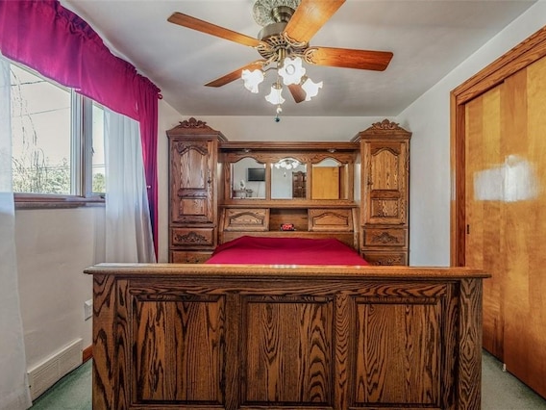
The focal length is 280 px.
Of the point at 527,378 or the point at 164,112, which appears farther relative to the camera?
the point at 164,112

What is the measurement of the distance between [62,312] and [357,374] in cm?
181

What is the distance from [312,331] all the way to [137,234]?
5.98 ft

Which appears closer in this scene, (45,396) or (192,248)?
(45,396)

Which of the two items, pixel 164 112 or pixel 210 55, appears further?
pixel 164 112

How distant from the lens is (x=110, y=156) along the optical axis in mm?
2180

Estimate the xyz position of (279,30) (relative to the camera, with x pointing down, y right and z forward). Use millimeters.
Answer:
(-882, 35, 1413)

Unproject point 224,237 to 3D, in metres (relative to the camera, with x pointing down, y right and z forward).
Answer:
(0.40, -0.60, 3.52)

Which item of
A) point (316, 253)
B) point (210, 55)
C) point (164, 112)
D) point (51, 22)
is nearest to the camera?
point (51, 22)

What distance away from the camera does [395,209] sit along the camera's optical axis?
3.28m

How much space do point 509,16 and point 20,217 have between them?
3127 millimetres

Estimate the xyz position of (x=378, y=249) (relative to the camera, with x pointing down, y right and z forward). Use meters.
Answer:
(0.54, 1.27, 3.30)

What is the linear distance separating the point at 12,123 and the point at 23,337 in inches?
44.1

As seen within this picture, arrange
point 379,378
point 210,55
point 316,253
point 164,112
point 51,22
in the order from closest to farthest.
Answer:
point 379,378 → point 51,22 → point 210,55 → point 316,253 → point 164,112

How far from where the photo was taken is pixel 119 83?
2.20m

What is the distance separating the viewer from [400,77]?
2.54 m

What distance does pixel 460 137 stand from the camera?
91.9 inches

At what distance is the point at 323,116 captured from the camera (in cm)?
379

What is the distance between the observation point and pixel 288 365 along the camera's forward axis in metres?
1.28

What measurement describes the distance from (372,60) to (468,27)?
0.88 metres

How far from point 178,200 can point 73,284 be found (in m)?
1.61

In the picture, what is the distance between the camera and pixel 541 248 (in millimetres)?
1591

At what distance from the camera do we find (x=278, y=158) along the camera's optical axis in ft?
12.3
